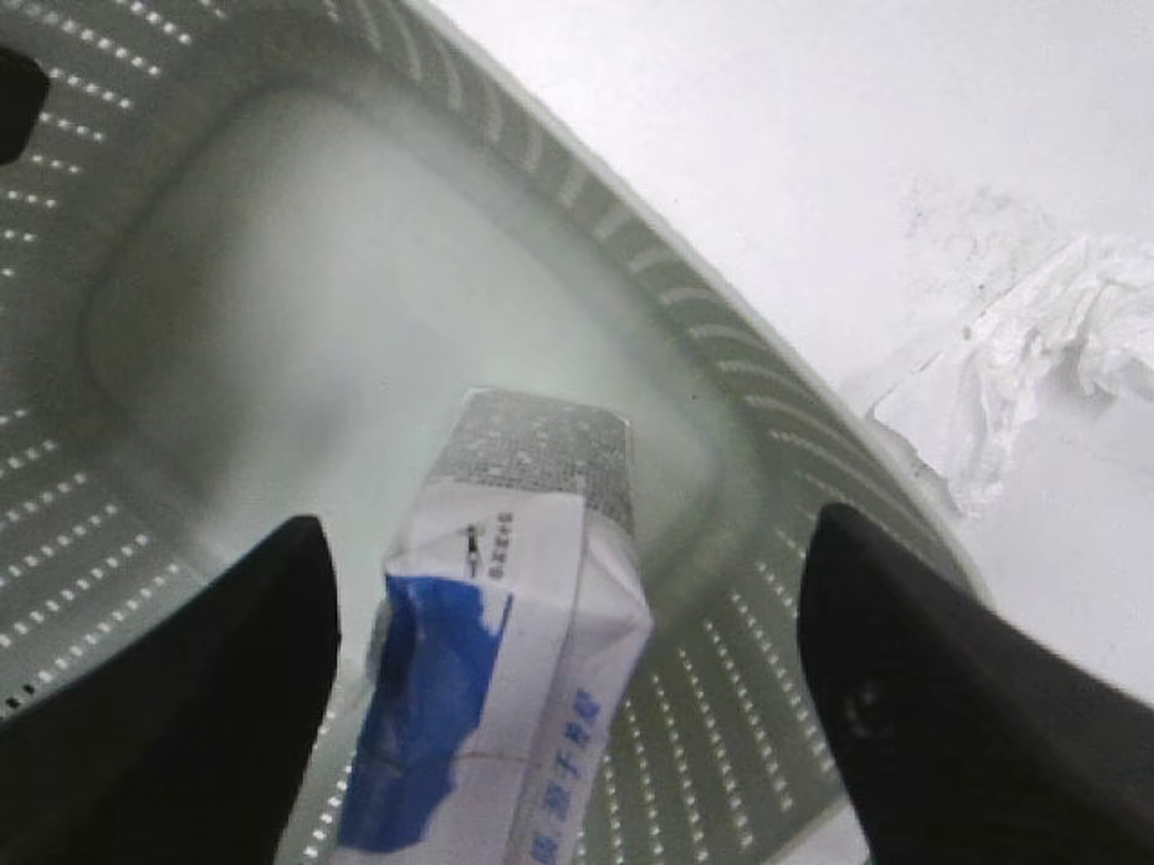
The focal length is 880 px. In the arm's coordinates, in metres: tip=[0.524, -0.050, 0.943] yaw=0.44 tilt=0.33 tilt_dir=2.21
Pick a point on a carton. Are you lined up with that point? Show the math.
Carton: at (512, 683)
Going straight down, the gripper lands at: (572, 585)
Gap right in the picture ~ -0.008 m
Gap up in the picture ~ -0.012 m
Picture right, in the arm's axes = (cos(yaw), sin(yaw)) = (cos(0.44), sin(0.44)) = (0.905, 0.426)
Picture up, in the arm's axes = (-sin(yaw), cos(yaw)) = (-0.426, 0.905)
Move = gap right * picture right + gap up * picture up = -0.008 * (0.905, 0.426) + (-0.012) * (-0.426, 0.905) = (-0.002, -0.014) m
Goal = tip + move = (0.524, -0.050) + (-0.002, -0.014) = (0.522, -0.064) m
Length of the move = sqrt((-0.002)**2 + (-0.014)**2) = 0.014 m
Lined up (within 0.02 m)? 0.014 < 0.02, so yes
